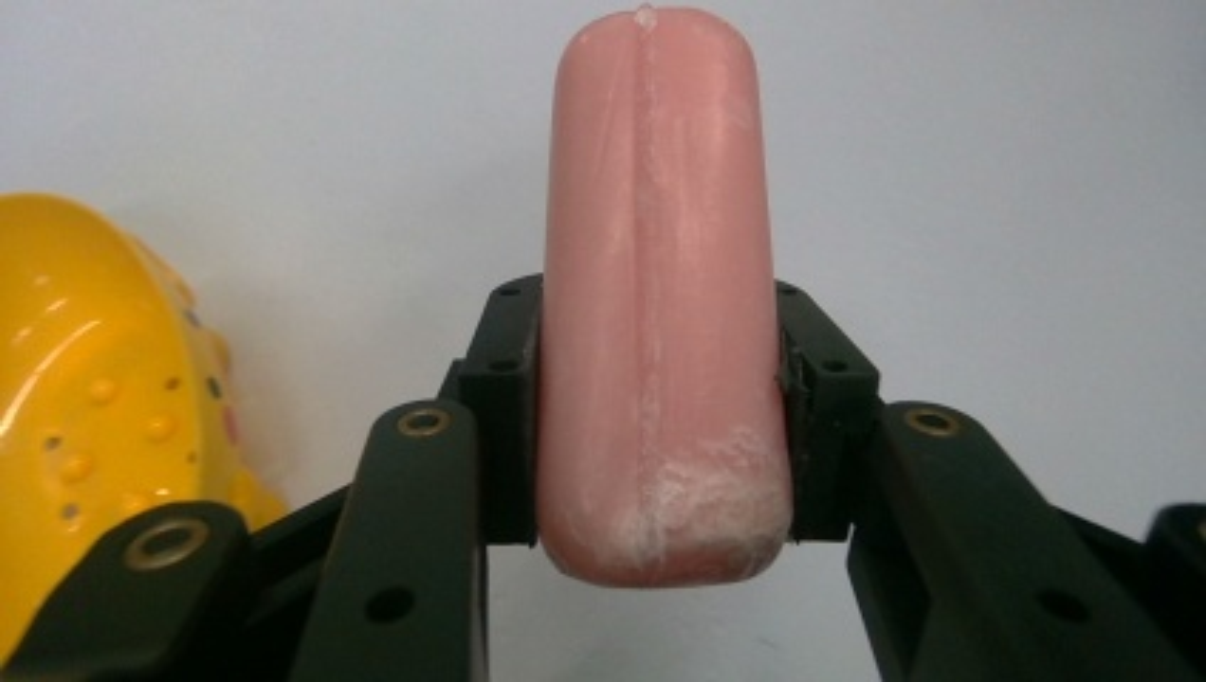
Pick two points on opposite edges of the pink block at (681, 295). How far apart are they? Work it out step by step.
Real size ≈ 3.3 cm
Endpoints: (544, 295), (772, 295)
Size in pixels = 772 - 544 = 228 px
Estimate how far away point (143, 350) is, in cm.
17.4
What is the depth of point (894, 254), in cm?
23.0
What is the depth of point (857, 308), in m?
0.220
